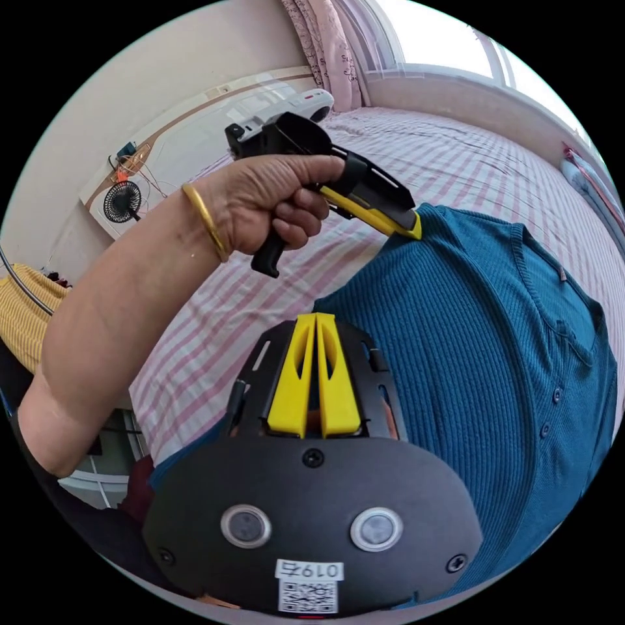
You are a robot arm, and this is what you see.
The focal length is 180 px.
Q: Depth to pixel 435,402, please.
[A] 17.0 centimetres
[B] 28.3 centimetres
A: [A] 17.0 centimetres
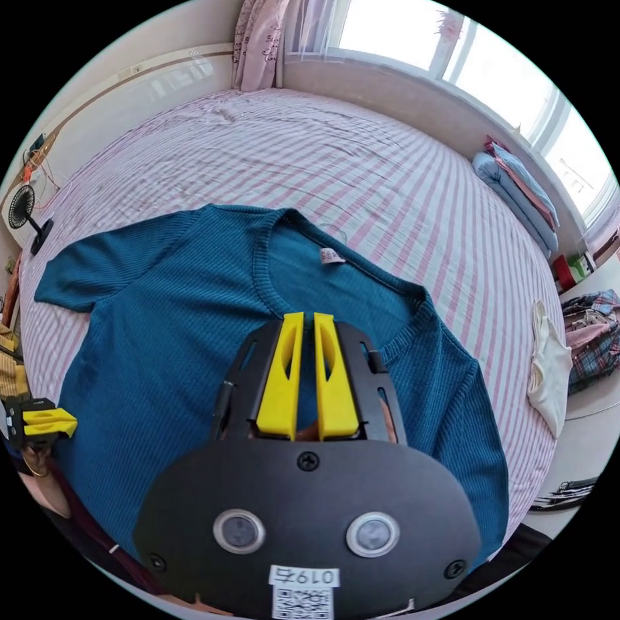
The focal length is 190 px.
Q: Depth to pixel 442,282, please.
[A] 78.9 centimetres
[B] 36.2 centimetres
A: [B] 36.2 centimetres
